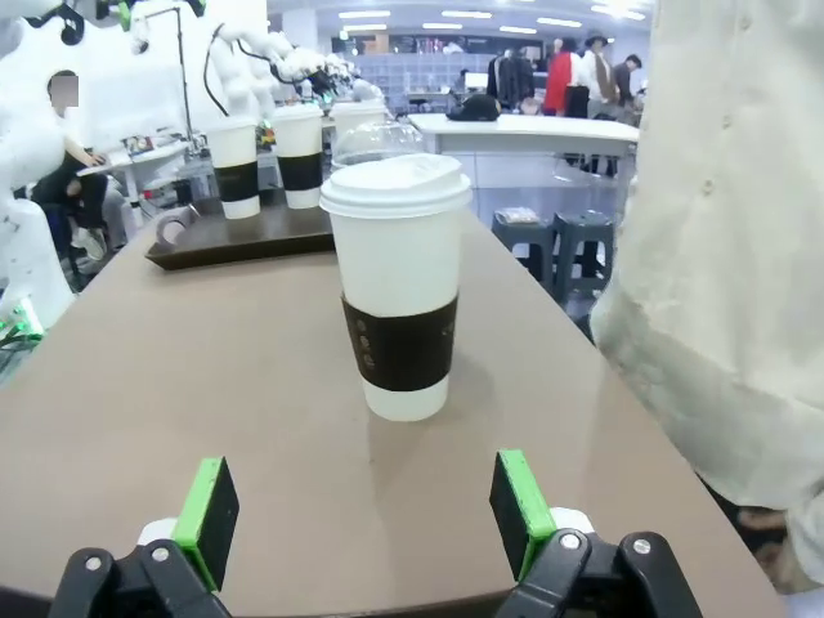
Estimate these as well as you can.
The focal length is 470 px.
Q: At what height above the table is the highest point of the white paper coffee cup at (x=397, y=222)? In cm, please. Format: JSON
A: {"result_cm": 17}
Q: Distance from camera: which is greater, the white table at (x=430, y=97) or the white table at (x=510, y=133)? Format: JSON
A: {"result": "white table at (x=430, y=97)"}
